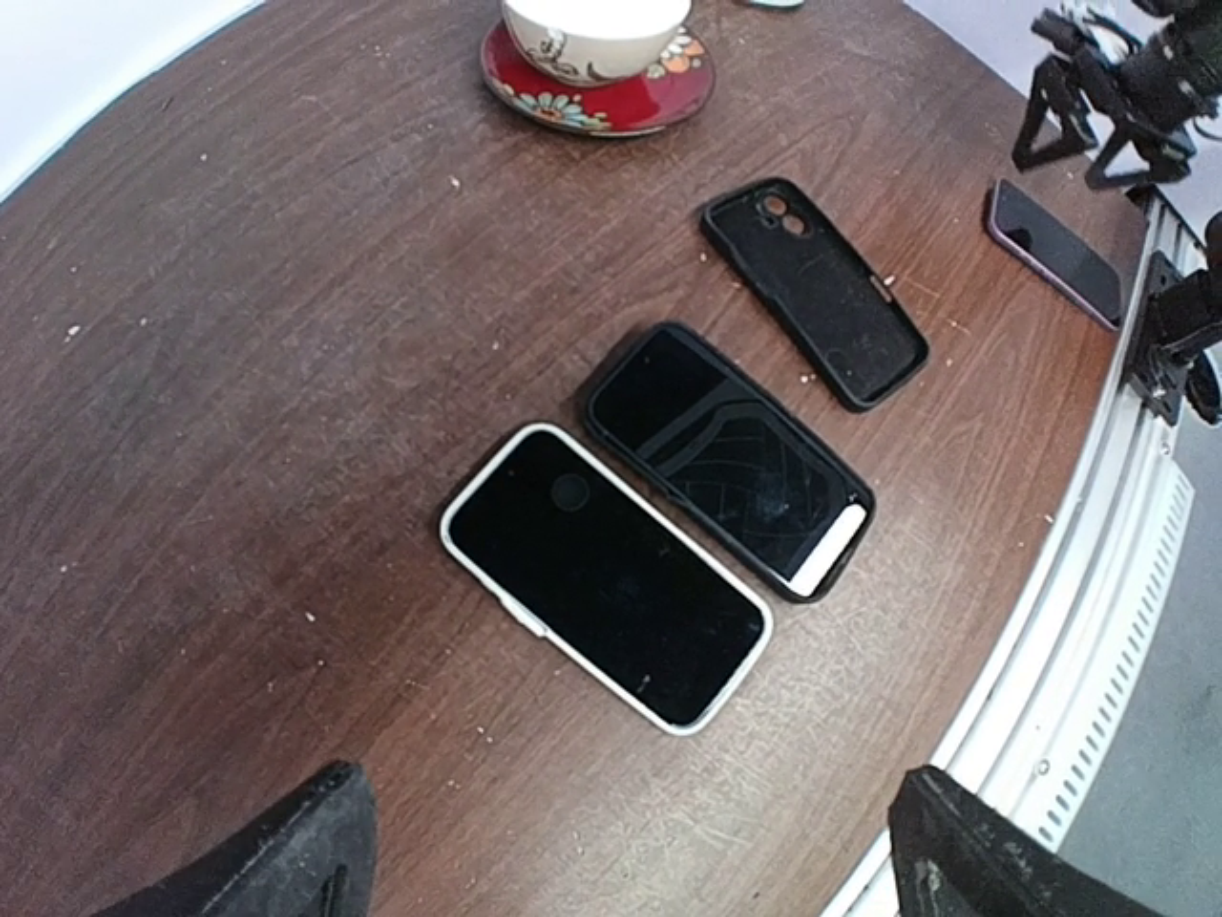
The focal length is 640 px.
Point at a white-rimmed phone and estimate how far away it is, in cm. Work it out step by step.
Pixel: (579, 558)
Edge pixels: (480, 474), (734, 689)
Size in the image = sqrt((734 - 480)**2 + (689 - 474)**2) = 333 px
Physical size ~ 15.2 cm
Distance = focal length * physical size / size in the image = 640 * 15.2 / 333 = 29.2 cm
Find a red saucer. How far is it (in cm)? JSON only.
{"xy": [638, 106], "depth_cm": 37.0}
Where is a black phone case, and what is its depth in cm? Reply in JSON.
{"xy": [829, 300], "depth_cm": 35.6}
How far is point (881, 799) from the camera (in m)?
0.29
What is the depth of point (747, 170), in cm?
37.9
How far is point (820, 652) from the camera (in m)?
0.30
